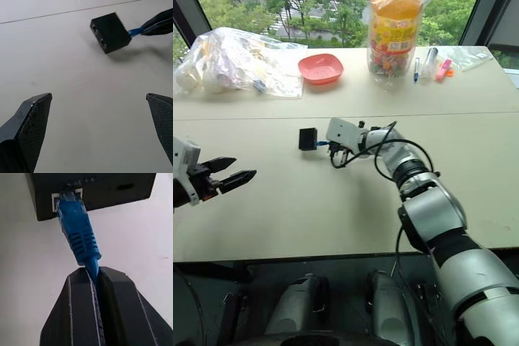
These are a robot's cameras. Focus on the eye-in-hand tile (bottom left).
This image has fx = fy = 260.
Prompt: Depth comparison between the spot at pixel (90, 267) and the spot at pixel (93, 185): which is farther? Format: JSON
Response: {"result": "spot at pixel (93, 185)"}

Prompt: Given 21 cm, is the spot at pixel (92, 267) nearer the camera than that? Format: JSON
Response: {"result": true}

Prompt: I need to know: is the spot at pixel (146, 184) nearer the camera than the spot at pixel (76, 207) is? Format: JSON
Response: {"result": false}

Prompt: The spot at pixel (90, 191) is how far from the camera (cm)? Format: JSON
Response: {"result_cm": 13.9}

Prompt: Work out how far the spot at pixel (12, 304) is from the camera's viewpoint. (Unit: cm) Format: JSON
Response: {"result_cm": 13.2}

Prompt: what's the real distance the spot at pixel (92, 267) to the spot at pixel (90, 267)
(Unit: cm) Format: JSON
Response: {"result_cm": 0.1}

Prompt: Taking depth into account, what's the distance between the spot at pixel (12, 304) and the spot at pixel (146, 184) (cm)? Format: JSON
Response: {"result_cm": 9.7}

